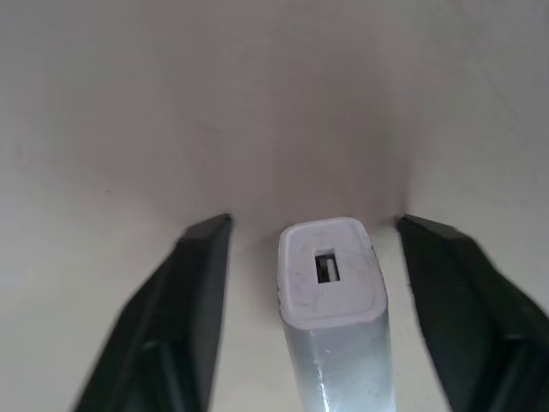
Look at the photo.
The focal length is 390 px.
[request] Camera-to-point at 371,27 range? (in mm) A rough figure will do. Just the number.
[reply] 81
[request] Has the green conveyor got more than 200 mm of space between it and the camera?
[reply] No green conveyor in this image.
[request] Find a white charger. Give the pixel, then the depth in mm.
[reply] 330,275, 90 mm
